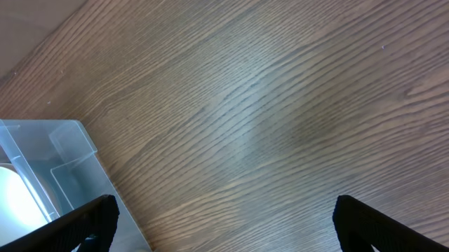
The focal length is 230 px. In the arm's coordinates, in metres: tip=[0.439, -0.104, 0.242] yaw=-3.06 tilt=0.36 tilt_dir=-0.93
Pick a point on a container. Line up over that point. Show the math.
Container: at (49, 149)
Going straight down, the gripper lands at: (257, 128)
Gap right in the picture ≈ -0.315 m
Gap up in the picture ≈ -0.034 m
Picture right, in the arm's axes = (cos(yaw), sin(yaw)) = (cos(-3.06), sin(-3.06)) = (-0.997, -0.082)
Picture up, in the arm's axes = (-sin(yaw), cos(yaw)) = (0.082, -0.997)
Move = gap right × picture right + gap up × picture up = -0.315 × (-0.997, -0.082) + (-0.034) × (0.082, -0.997) = (0.311, 0.060) m
Target = tip + move = (0.439, -0.104) + (0.311, 0.060) = (0.750, -0.044) m
Length of the move = √(0.311² + 0.060²) = 0.317 m
Lined up before moving (within 0.02 m)? 0.317 ≥ 0.02, so no
